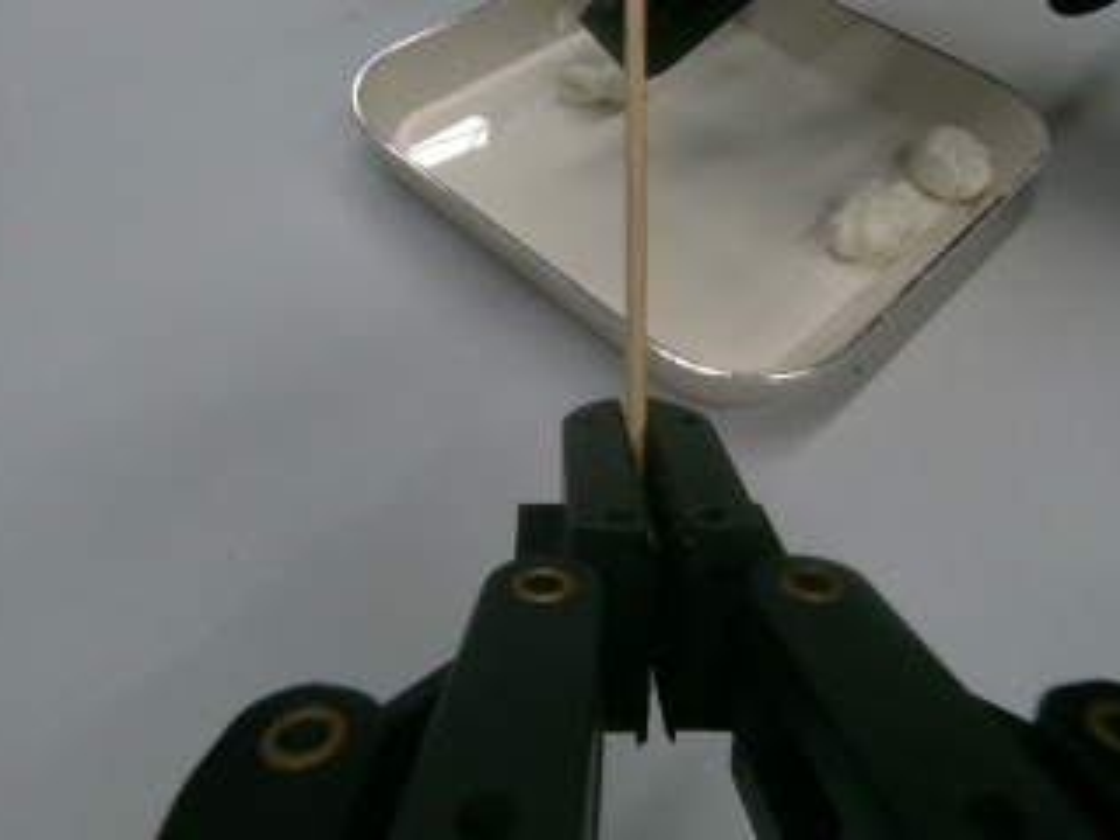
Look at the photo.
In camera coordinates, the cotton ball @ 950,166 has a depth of 207 millimetres.
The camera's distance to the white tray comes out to 235 millimetres.
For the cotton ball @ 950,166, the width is 20 millimetres.
